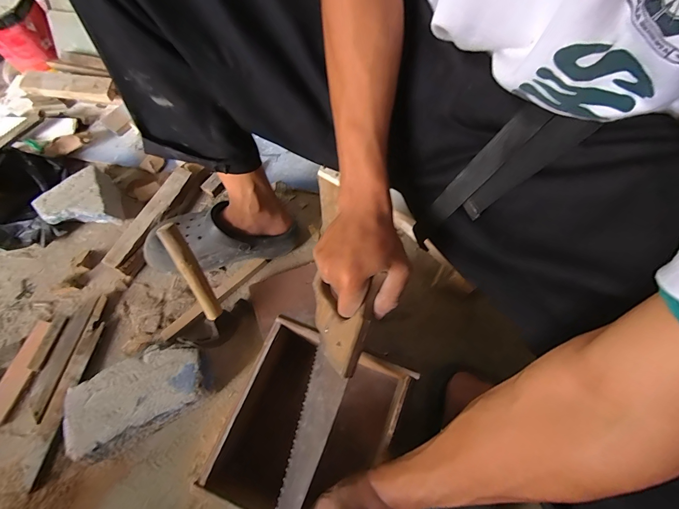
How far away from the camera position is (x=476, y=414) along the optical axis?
263mm

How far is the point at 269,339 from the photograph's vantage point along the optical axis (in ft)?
1.457

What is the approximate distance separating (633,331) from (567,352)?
0.045 m

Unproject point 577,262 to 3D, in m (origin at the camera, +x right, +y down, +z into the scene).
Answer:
(0.190, 0.006, 0.270)

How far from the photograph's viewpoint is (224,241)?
58.5 centimetres

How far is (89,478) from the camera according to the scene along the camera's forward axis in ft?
1.747

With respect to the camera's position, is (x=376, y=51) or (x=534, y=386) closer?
(x=534, y=386)

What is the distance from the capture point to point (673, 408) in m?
0.162

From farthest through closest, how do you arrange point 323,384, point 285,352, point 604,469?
point 285,352 → point 323,384 → point 604,469

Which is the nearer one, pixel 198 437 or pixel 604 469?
pixel 604 469

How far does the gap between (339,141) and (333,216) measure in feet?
0.831

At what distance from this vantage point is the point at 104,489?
526 millimetres

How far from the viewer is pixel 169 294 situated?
2.117 feet

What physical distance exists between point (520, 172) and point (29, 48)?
112.2 cm

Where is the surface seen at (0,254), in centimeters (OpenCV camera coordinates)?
(-68.2, -0.1, 68.3)

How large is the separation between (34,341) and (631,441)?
807 mm

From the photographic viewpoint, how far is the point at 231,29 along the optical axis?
13.97 inches

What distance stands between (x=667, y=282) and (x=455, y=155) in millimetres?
219

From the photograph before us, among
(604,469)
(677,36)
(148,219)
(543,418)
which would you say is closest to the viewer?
(677,36)

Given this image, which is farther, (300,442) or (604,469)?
(300,442)

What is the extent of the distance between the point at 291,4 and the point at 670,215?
0.380 meters

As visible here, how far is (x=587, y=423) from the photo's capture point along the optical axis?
0.623ft

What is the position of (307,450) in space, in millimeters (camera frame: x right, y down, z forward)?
(-33, 206, 356)
